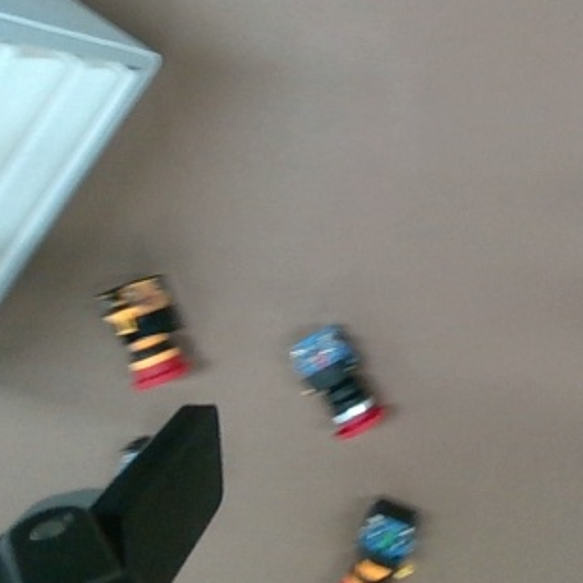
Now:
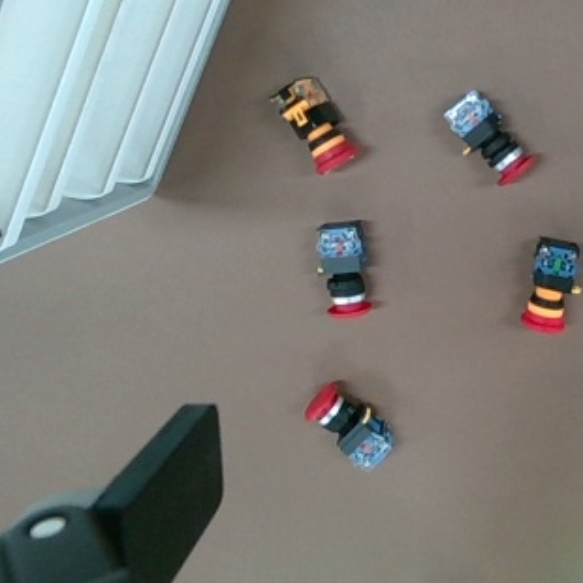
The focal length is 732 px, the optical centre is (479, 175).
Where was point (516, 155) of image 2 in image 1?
[365, 406]
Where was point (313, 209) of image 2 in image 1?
[129, 417]
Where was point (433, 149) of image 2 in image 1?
[277, 378]
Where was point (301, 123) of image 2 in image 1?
[128, 331]
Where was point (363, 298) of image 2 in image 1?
hidden
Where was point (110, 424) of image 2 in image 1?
out of view
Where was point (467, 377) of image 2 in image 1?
out of view
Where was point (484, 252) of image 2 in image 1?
[313, 502]
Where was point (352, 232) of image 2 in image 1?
hidden
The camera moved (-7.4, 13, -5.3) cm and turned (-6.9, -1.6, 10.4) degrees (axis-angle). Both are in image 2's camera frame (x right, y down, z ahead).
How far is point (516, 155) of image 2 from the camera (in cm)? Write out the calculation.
Match in image 1: (365, 406)
Lens distortion: small
Without the rotation = (365, 406) rotated by (6.9, 1.6, -10.4) degrees = (423, 326)
Parallax in y = 326 - 155 = 171 px
Pixels from centre = 326 - 175 = 151 px
Depth = (focal length × move down - pixels from centre × move ahead) / parallax = (732 × 13 - 151 × (-5.3)) / 171 = (9516 - (-800.3)) / 171 = 10316.3 / 171 = 60.3 cm
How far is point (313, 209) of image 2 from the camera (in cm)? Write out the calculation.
Match in image 1: (129, 417)
Lens distortion: small
Without the rotation = (129, 417) rotated by (6.9, 1.6, -10.4) degrees = (205, 375)
Parallax in y = 375 - 209 = 166 px
Pixels from centre = 375 - 175 = 200 px
Depth = (focal length × move down - pixels from centre × move ahead) / parallax = (732 × 13 - 200 × (-5.3)) / 166 = (9516 - (-1060)) / 166 = 10576 / 166 = 63.7 cm
